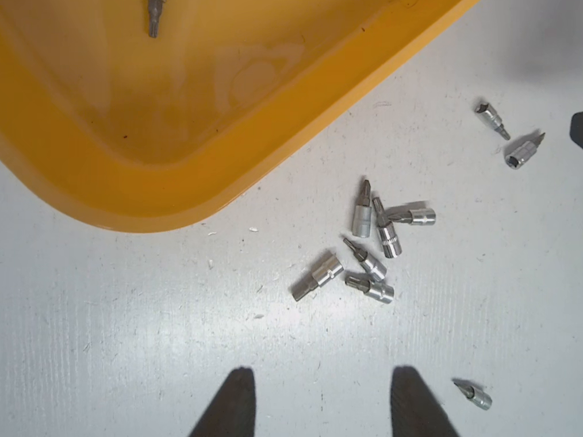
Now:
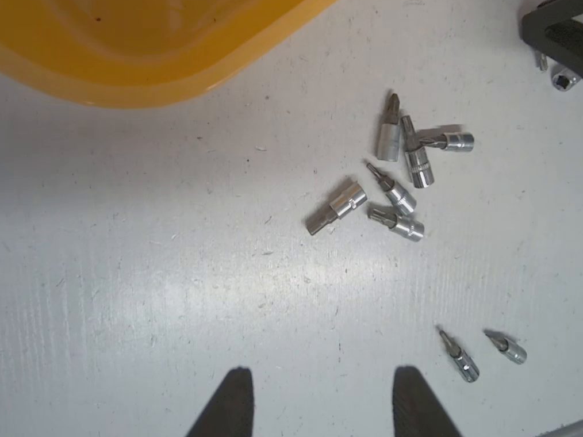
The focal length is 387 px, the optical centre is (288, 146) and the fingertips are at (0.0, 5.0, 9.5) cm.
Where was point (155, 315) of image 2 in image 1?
[163, 373]
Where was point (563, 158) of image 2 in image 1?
[519, 225]
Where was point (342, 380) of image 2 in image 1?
[325, 427]
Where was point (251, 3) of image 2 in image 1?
[245, 117]
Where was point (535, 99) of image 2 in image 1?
[491, 176]
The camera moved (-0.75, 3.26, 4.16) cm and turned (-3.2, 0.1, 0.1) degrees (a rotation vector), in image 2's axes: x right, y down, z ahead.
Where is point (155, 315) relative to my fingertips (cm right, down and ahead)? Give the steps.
In image 1: (163, 373)
Lens distortion: small, but non-square pixels can throw off triangulation
Estimated depth ≈ 18.3 cm
Right of the camera ≈ -6.3 cm
Down from the camera ≈ 7.5 cm
Offset = (right, down, depth) - fingertips = (-6.3, 7.5, 18.3) - (0.0, 5.0, 9.5) = (-6.3, 2.5, 8.8) cm
If I closed now, would that point be between the fingertips? no
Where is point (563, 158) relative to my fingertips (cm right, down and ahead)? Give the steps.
In image 1: (519, 225)
Lens distortion: small
Corrected for the turn = (519, 225) rotated by (3.2, -0.1, -0.1) degrees = (516, 202)
Parallax in x = 516 - 563 = -47 px
Pixels from centre = 516 - 288 = 228 px
Depth = (focal length · move right - pixels from centre · move ahead) / parallax = (387 · (-0.75) - 228 · 4.16) / (-47) = (-290.25 - 948.48) / (-47) = -1238.73 / (-47) = 26.4 cm
Right of the camera = (x - centre x) · depth / focal length = (563 - 288) · 26.4 / 387 = 18.8 cm
Down from the camera = (y - centre y) · depth / focal length = (158 - 146) · 26.4 / 387 = 0.8 cm
Offset = (right, down, depth) - fingertips = (18.8, 0.8, 26.4) - (0.0, 5.0, 9.5) = (18.8, -4.2, 16.9) cm
If I closed now, would that point be between the fingertips? no
